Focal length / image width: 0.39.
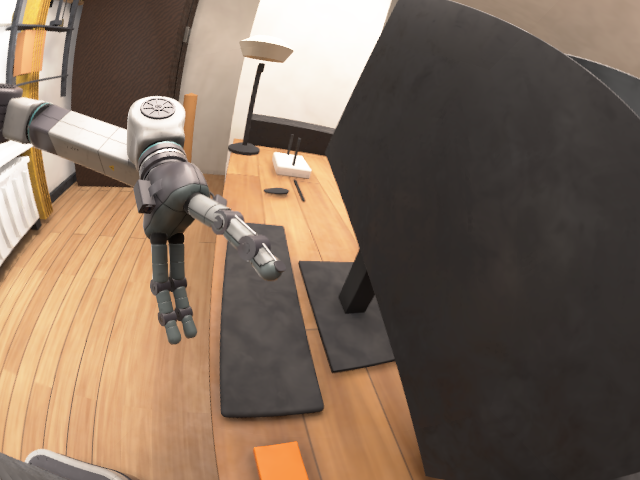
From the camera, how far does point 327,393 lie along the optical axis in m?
0.368

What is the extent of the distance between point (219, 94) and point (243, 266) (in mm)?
2436

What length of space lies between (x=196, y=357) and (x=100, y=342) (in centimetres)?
53.7

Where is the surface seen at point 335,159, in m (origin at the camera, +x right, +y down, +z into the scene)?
(0.033, -0.169, 0.511)

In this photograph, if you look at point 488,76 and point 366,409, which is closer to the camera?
point 488,76

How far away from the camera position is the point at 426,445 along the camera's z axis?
0.802 feet

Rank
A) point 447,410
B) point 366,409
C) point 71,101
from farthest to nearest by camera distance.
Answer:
point 71,101, point 366,409, point 447,410

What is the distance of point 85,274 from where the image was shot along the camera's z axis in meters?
1.096

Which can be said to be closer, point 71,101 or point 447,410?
point 447,410

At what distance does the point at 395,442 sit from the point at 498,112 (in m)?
0.477

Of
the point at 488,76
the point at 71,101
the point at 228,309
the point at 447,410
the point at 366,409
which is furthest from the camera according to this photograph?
the point at 71,101

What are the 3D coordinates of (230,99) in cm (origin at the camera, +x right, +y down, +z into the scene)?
(-94.1, -147.7, 224.8)

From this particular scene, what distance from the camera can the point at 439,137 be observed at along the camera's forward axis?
0.257m

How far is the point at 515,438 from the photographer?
13.8cm

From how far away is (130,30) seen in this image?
45.61 inches

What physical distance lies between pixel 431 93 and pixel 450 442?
43.9 centimetres

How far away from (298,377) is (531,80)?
1.600ft

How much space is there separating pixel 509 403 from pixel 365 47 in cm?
237.3

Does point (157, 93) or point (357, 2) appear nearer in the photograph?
point (357, 2)

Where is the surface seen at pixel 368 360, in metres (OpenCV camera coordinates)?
(0.091, 0.226, 0.429)

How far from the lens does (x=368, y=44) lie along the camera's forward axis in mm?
1673

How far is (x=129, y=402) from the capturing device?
2.286 ft

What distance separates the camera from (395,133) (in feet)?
1.086
